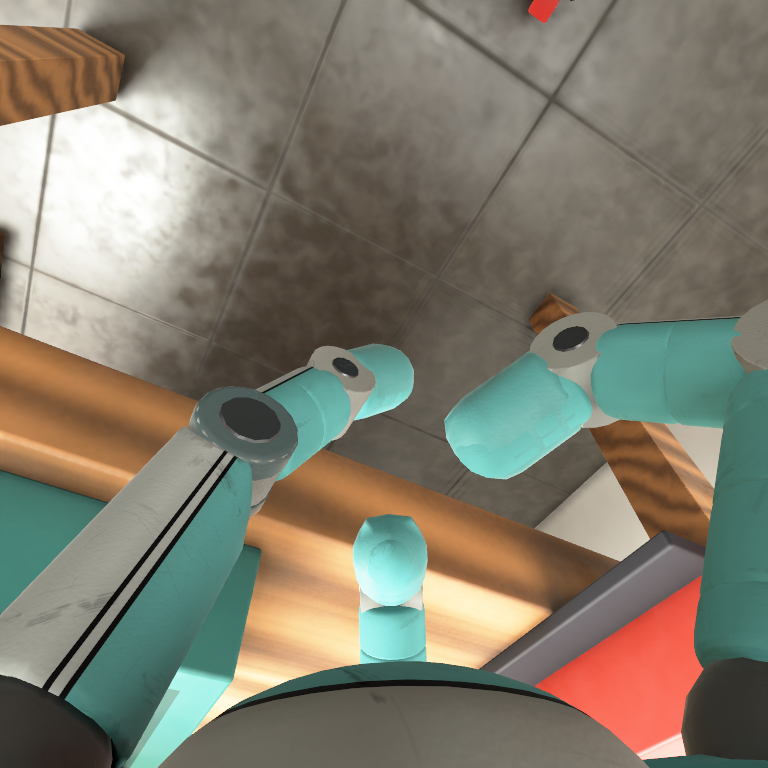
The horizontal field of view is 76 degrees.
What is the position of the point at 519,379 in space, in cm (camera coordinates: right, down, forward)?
(3.0, -0.1, 10.9)

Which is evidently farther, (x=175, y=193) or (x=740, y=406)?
(x=175, y=193)

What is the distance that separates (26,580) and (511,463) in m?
0.179

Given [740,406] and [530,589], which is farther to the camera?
[530,589]

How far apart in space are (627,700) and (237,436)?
0.257 meters

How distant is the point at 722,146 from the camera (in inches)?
32.84

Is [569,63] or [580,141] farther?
[580,141]

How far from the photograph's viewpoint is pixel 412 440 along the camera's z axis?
1205mm

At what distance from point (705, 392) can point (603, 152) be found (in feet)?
2.970

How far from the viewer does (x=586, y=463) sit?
125.8cm

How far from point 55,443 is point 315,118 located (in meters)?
0.758

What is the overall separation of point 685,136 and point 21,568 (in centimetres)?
103.1

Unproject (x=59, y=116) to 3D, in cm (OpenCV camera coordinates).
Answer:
(-52.8, -43.5, 79.4)

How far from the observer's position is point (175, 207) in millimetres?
879

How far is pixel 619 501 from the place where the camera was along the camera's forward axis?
1.170 m

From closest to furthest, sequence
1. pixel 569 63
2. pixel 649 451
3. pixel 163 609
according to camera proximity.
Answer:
pixel 163 609 < pixel 649 451 < pixel 569 63

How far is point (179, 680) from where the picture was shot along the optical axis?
0.183 m

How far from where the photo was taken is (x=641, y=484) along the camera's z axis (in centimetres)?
60.6

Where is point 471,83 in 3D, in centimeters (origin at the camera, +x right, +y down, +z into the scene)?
(13.9, -47.8, 77.6)

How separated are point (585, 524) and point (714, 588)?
1.306 m

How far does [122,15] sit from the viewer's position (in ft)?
2.365

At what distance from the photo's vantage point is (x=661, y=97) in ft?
2.596

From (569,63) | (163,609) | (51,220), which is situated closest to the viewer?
(163,609)
